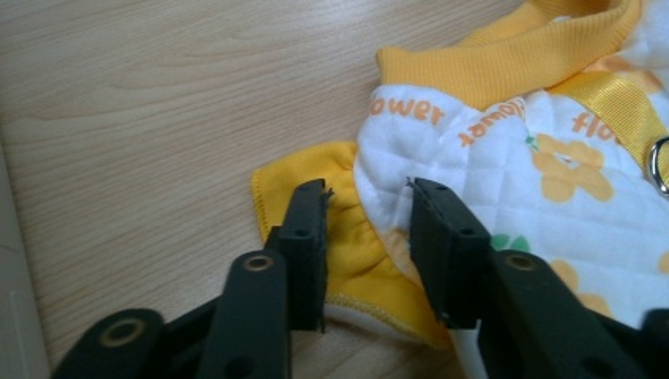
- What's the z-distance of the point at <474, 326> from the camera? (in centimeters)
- about 7.4 cm
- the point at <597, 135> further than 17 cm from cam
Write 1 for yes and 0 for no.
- 0
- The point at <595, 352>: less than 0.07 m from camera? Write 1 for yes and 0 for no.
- 1
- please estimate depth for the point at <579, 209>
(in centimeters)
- about 8.5 cm
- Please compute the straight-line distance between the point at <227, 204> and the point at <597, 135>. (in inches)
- about 5.0 in
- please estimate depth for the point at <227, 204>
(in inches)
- about 4.6 in
